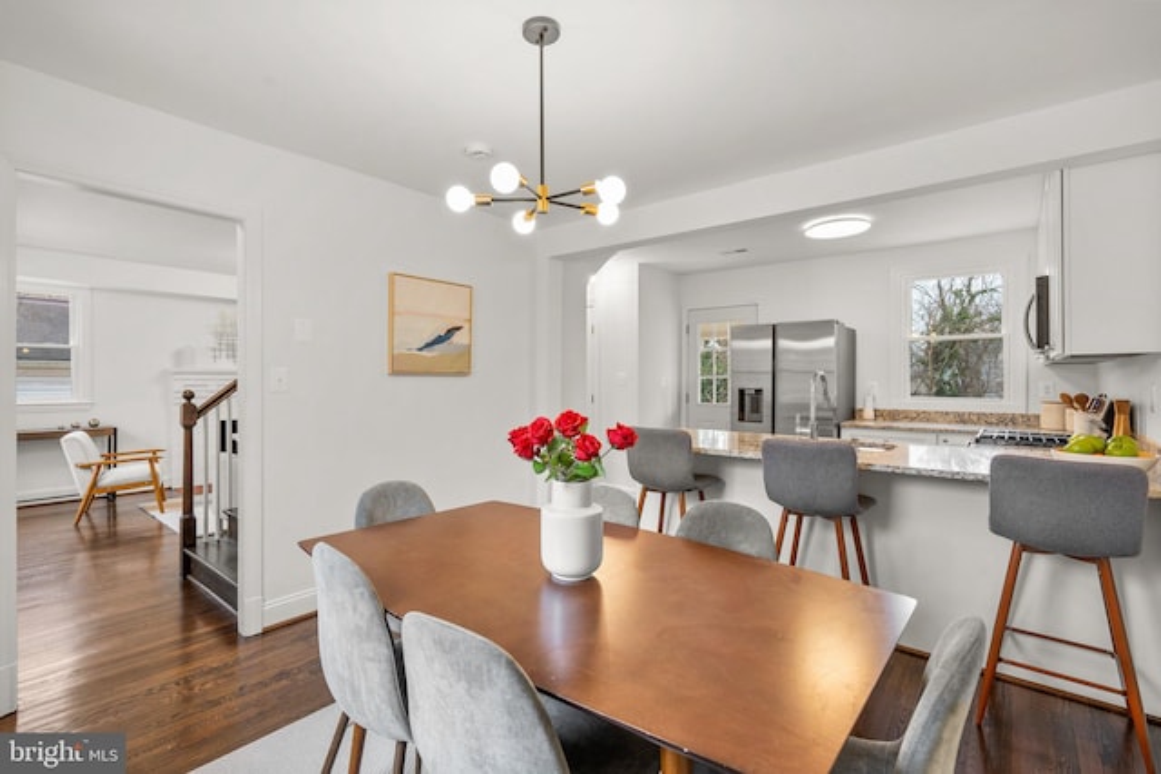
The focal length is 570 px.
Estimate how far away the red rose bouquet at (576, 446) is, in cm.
152.3
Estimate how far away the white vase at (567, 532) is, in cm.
150.6
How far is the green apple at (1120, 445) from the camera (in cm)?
228.7
